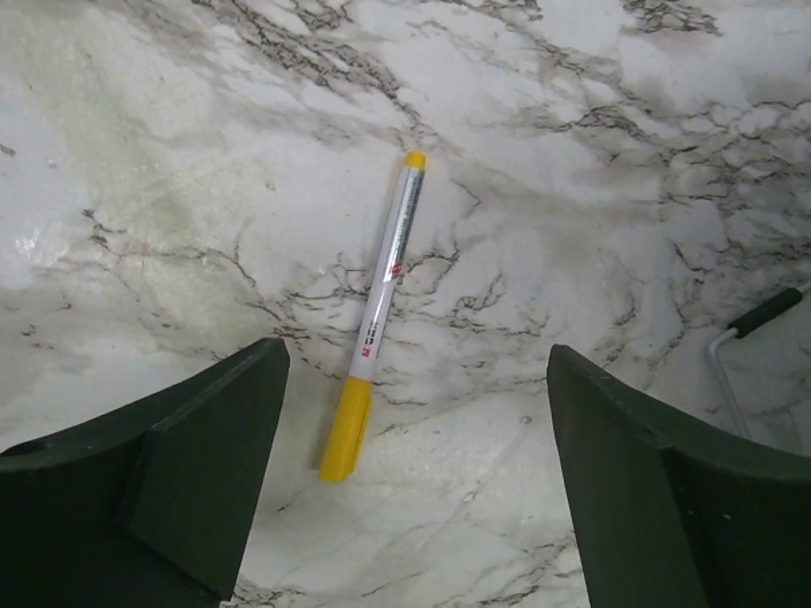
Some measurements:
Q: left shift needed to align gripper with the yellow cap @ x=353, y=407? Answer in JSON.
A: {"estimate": true}
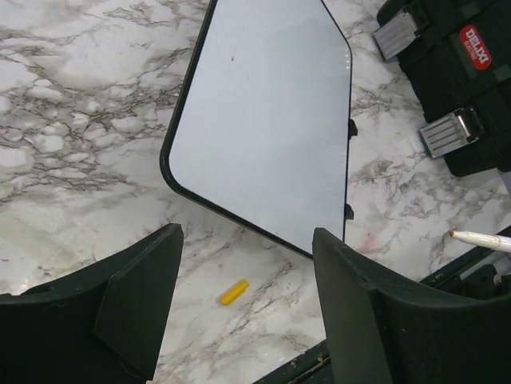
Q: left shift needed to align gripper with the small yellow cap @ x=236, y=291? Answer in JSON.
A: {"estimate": true}
